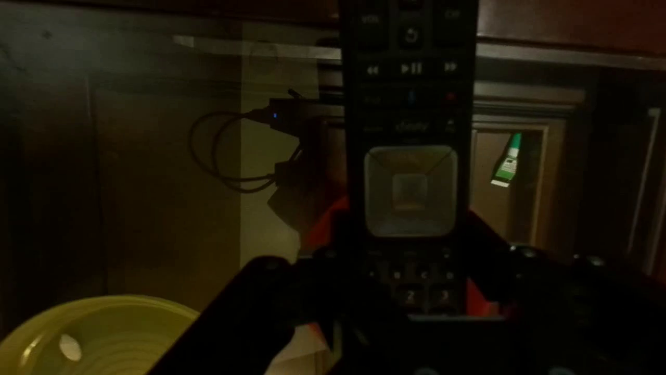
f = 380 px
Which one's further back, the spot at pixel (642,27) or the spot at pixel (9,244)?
the spot at pixel (9,244)

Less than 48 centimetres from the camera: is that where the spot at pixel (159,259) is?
yes

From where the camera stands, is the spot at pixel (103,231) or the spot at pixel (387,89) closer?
the spot at pixel (387,89)

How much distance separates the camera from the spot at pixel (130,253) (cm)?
34.3 centimetres

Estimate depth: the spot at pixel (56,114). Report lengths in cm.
31.4 centimetres

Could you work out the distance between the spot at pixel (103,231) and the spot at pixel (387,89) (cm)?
30.9 centimetres

